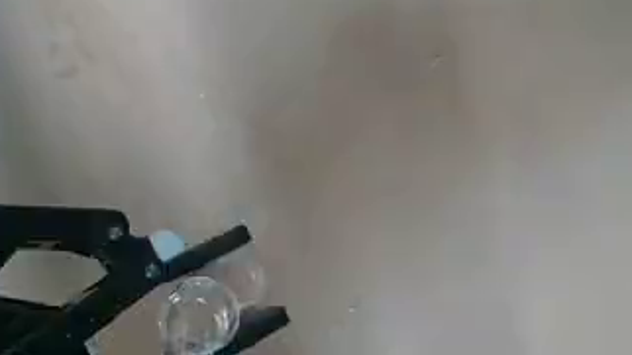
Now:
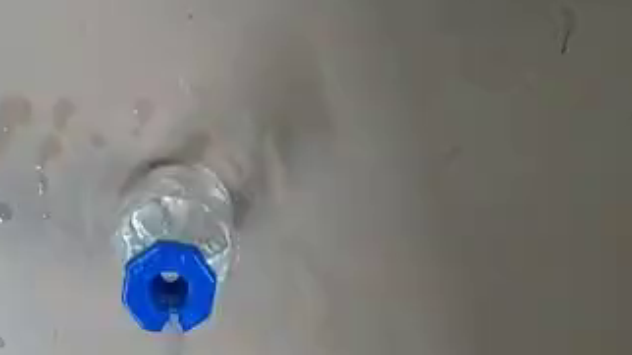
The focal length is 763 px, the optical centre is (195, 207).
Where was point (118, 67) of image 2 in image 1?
out of view
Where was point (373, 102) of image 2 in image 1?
out of view
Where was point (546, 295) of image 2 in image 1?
out of view
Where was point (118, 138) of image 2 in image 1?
out of view
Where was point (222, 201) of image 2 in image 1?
out of view
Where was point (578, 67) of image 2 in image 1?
out of view
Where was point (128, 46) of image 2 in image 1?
out of view
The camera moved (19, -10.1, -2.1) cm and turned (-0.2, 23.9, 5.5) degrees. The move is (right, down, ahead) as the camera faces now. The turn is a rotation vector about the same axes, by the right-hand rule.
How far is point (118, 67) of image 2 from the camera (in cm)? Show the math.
In image 1: out of view, so can't triangulate
Depth by eye ≈ 36.8 cm
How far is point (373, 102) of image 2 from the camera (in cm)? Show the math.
In image 1: out of view, so can't triangulate
Depth by eye ≈ 37.0 cm
